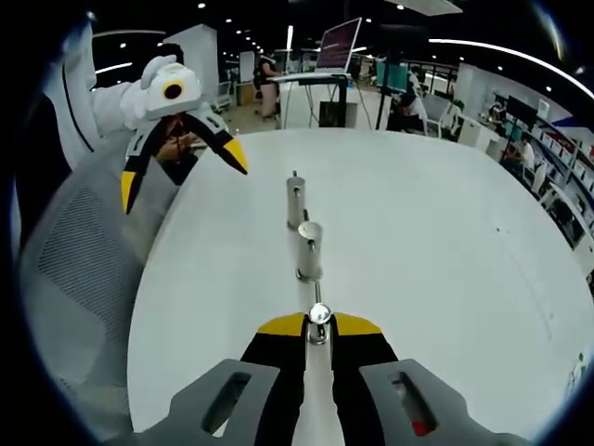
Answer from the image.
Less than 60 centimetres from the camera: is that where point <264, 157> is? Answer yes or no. yes
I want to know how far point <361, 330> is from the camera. 8.6 centimetres
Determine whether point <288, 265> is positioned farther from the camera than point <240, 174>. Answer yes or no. no
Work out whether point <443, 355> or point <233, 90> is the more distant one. point <233, 90>
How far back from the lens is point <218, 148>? 21.4 centimetres
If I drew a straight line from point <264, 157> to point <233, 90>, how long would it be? 502.8 centimetres
